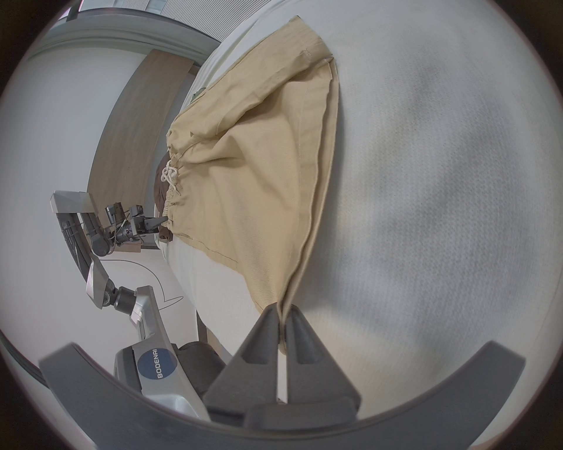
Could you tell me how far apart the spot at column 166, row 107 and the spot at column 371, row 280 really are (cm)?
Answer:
134.1 cm
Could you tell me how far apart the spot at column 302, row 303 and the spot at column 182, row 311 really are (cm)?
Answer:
138.4 cm
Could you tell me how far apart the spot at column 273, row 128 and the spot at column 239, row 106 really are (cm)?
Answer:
5.9 cm
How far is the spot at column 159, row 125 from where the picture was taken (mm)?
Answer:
711 mm
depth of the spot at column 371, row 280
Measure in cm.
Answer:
7.7 cm
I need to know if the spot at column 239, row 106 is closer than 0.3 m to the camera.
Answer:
Yes
